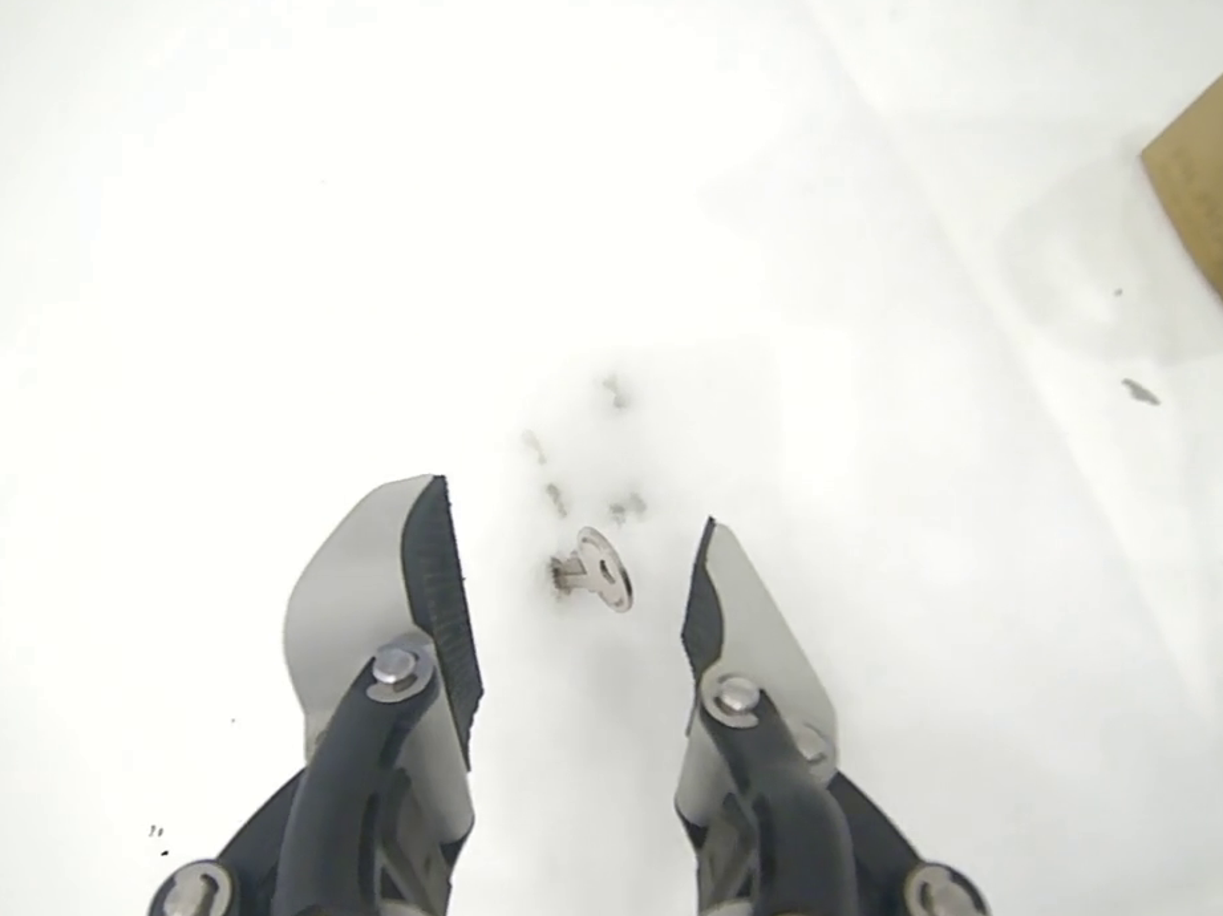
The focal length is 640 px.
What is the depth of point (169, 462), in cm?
18.7
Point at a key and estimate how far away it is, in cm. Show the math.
Location: (592, 567)
Opposite edges: (571, 553), (629, 608)
Size in the image = sqrt((629 - 571)**2 + (608 - 553)**2) = 80 px
Real size ~ 1.9 cm
Distance = focal length * real size / size in the image = 640 * 1.9 / 80 = 15.2 cm
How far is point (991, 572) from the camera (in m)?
0.133
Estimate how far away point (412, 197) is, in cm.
16.1
